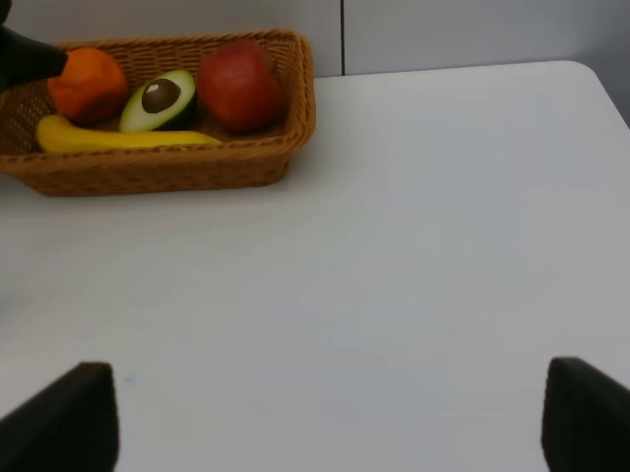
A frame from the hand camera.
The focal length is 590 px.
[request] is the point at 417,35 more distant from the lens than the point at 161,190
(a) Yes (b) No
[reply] a
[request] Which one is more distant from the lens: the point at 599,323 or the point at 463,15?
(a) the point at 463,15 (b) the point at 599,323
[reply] a
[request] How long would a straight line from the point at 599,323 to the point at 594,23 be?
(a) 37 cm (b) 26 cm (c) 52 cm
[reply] a
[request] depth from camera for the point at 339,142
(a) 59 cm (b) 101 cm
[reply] a
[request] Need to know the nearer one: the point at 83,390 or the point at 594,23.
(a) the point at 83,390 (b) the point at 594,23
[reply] a
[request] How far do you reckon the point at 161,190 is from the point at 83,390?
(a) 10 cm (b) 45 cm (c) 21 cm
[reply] b
